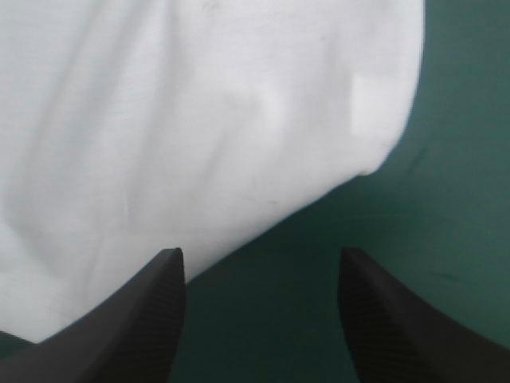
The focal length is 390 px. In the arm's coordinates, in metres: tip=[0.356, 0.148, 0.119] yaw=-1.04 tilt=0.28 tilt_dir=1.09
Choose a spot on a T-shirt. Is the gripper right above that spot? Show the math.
T-shirt: at (198, 120)
Where the gripper would land: (271, 241)
Offset right in the picture: about -0.030 m
Offset up in the picture: about 0.048 m
Picture right, in the arm's axes = (cos(yaw), sin(yaw)) = (cos(-1.04), sin(-1.04)) = (0.506, -0.862)
Picture up, in the arm's axes = (-sin(yaw), cos(yaw)) = (0.862, 0.506)
Move = offset right * picture right + offset up * picture up = -0.030 * (0.506, -0.862) + 0.048 * (0.862, 0.506) = (0.026, 0.050) m
Goal = tip + move = (0.356, 0.148) + (0.026, 0.050) = (0.382, 0.198) m
Distance to move = sqrt(0.026^2 + 0.050^2) = 0.056 m
Lined up (within 0.02 m)? 0.056 >= 0.02, so no
